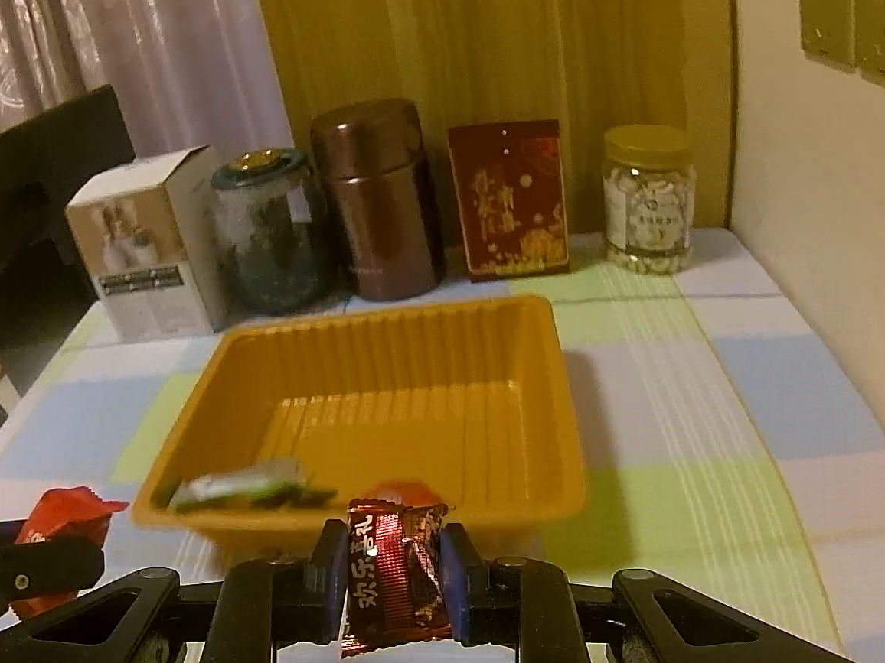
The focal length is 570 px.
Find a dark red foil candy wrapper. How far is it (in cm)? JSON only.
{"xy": [396, 603], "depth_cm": 12.5}
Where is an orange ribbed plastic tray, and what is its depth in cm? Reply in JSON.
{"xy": [452, 399], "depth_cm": 45.3}
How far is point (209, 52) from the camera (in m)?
1.238
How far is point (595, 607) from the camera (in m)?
0.084
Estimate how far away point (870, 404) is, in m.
0.348
